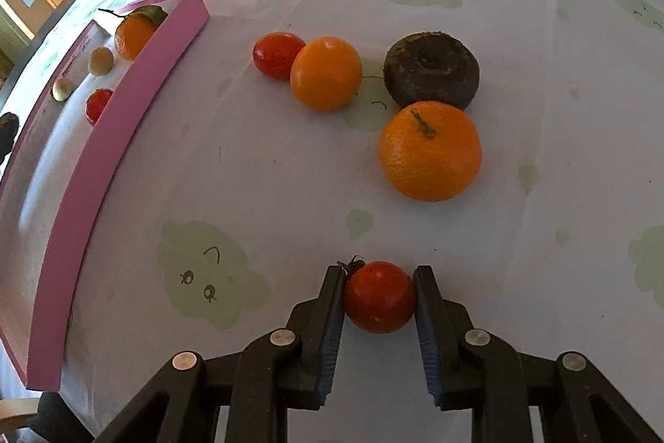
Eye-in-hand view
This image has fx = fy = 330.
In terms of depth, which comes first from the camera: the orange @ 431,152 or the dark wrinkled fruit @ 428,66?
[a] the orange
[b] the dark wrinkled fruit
[a]

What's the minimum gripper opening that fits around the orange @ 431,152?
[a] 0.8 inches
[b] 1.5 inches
[b]

